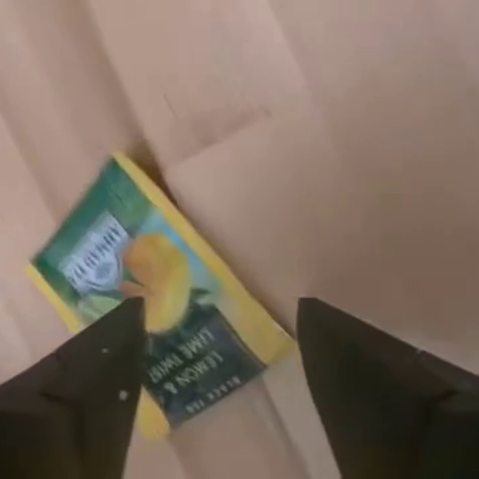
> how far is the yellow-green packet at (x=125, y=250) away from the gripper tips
Approx. 4.1 cm.
